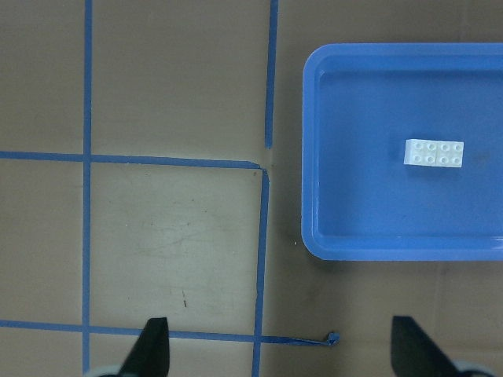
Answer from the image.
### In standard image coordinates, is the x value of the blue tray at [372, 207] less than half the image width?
no

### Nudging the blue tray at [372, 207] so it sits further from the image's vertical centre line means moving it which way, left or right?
right

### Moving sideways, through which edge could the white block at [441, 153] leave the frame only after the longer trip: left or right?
left

